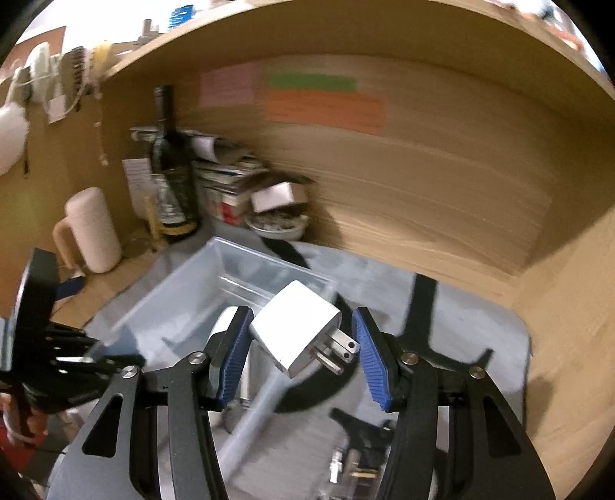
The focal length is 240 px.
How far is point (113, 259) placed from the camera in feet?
1.139

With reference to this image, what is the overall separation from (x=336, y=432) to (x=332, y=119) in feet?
1.374

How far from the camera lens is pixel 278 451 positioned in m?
0.160

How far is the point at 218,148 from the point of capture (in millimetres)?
355

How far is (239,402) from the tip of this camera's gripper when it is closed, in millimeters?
142

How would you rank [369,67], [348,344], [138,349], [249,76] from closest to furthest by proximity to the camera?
1. [348,344]
2. [138,349]
3. [369,67]
4. [249,76]

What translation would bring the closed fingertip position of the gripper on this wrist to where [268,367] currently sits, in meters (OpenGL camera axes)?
(-0.036, -0.082, -0.105)

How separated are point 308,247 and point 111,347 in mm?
316

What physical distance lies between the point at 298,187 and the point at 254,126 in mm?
157

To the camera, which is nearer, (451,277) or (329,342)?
(329,342)

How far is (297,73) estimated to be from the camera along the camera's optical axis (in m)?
0.311

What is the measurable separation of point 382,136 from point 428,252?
0.695 feet

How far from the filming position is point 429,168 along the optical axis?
1.016 feet

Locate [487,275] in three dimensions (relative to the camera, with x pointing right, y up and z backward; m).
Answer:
(0.338, -0.034, -0.335)

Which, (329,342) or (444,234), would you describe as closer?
(329,342)

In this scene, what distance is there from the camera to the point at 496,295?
0.338 meters

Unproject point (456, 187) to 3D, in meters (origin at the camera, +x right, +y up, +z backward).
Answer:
(0.241, 0.107, -0.301)

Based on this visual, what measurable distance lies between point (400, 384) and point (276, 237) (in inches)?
13.16

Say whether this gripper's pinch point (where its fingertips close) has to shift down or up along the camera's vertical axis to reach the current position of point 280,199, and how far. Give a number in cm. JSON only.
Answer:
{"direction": "up", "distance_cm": 12.8}

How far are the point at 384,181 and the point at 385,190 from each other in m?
0.014

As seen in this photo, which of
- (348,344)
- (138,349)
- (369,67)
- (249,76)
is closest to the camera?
(348,344)

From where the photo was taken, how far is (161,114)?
10.14 inches

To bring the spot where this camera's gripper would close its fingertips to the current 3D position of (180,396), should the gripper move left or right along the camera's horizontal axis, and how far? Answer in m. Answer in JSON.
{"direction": "left", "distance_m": 0.038}

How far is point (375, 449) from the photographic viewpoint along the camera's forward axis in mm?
160

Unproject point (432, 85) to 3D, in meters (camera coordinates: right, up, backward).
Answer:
(0.188, 0.244, -0.237)

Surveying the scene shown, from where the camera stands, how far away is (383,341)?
89 mm

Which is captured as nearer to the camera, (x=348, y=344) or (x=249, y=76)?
(x=348, y=344)
